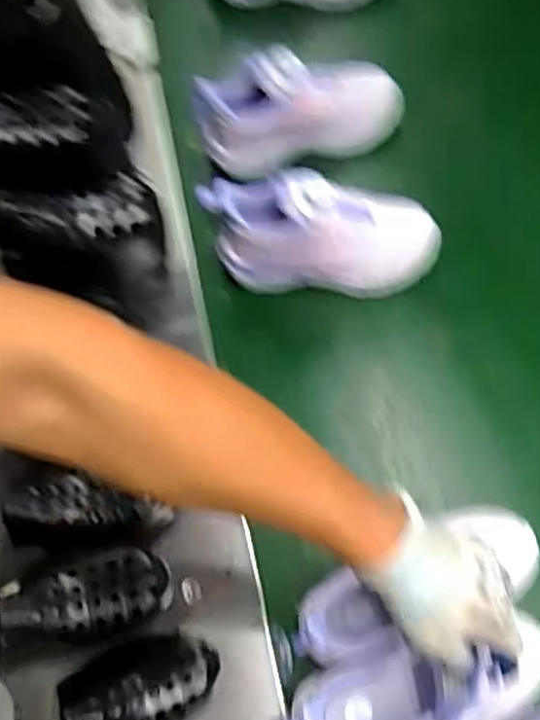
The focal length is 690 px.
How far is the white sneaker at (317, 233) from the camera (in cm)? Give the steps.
Edges: (217, 228), (442, 239)
Physical size across the line of sight ~ 22.2 cm
Size in pixels = sqrt((442 - 217)**2 + (239 - 228)**2) = 225 px
Distance = focal length * physical size / size in pixels = 690 * 22.2 / 225 = 68.1 cm
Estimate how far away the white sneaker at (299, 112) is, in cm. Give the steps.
Edges: (198, 130), (398, 84)
Physical size across the line of sight ~ 22.2 cm
Size in pixels = sqrt((398 - 198)**2 + (130 - 84)**2) = 205 px
Distance = focal length * physical size / size in pixels = 690 * 22.2 / 205 = 74.7 cm
